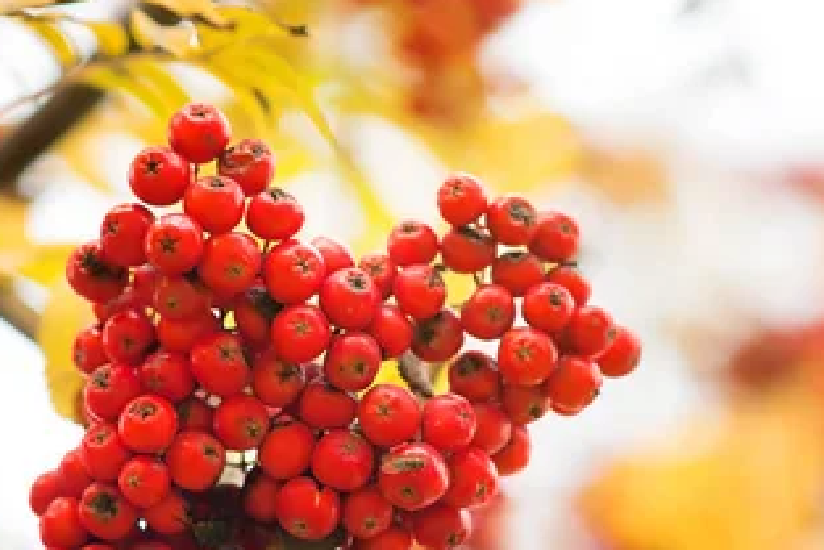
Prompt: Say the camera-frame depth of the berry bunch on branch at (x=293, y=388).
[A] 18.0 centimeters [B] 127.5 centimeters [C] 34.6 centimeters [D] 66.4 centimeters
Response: C

